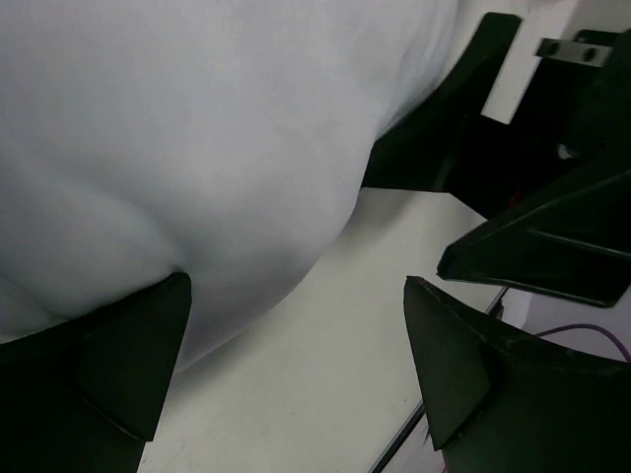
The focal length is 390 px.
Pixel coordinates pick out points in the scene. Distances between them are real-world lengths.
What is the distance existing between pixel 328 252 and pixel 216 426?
10.9cm

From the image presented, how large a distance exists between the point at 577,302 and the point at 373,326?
0.15 m

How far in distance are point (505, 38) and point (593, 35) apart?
0.04 meters

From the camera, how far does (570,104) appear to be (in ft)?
0.63

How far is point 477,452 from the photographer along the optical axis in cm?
8.4

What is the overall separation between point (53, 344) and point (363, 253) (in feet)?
0.62

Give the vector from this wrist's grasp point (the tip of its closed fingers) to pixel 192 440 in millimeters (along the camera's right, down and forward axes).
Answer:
(-51, 82, 40)

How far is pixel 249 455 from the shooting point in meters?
0.23

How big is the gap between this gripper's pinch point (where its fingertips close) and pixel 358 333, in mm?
144

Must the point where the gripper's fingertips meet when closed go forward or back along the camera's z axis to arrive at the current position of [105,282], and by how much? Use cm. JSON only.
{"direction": "back", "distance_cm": 3.7}

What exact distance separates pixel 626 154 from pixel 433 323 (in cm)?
9.7

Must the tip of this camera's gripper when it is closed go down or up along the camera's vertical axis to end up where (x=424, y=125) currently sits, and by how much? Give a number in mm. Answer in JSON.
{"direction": "up", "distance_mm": 79}

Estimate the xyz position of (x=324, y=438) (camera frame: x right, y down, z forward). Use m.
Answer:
(0.013, 0.151, 0.293)

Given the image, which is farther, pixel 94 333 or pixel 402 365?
pixel 402 365

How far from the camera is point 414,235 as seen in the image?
0.29 metres

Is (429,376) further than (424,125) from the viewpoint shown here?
No

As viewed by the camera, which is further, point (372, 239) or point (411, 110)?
point (372, 239)

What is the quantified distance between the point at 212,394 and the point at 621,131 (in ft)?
0.72

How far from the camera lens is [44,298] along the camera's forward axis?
0.11 meters

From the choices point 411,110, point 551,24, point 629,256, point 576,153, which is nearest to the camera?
point 629,256

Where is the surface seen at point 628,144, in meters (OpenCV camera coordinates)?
(0.115, -0.035, 0.138)

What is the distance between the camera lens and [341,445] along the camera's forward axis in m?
0.32

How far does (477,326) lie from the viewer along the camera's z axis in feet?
0.30

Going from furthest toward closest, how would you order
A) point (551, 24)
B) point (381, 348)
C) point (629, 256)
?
point (551, 24) > point (381, 348) > point (629, 256)

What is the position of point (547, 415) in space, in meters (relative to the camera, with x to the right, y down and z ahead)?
(0.037, 0.027, 0.059)

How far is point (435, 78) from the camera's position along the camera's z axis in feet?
0.71

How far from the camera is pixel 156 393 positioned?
120 mm
